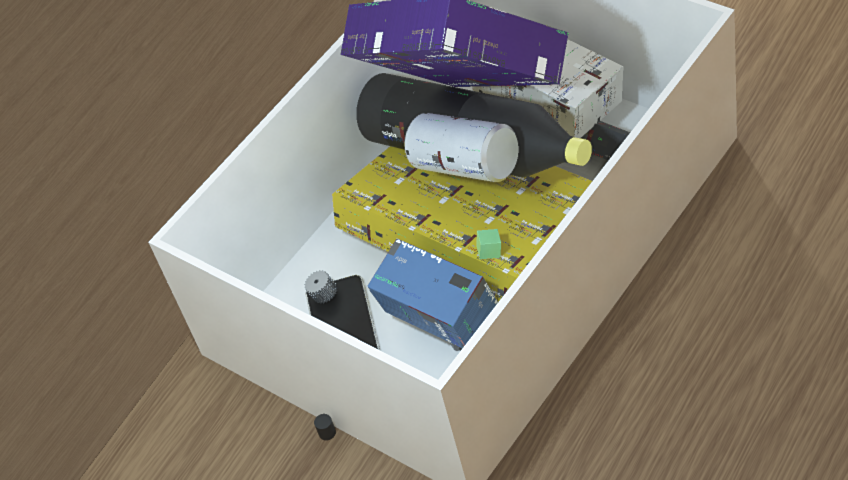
Operator: For this image, determine the depth of the spot at pixel (15, 389). I need it in centimeters.
Robot: 306 cm
Operator: For this image, determine the depth of the can at (461, 147). I need it in centimeters.
Robot: 180 cm
Operator: For this image, determine the depth of the box at (432, 293). I need it in centimeters.
Robot: 181 cm
Operator: For this image, determine the depth of the cap at (325, 427). I need it in centimeters.
Robot: 182 cm
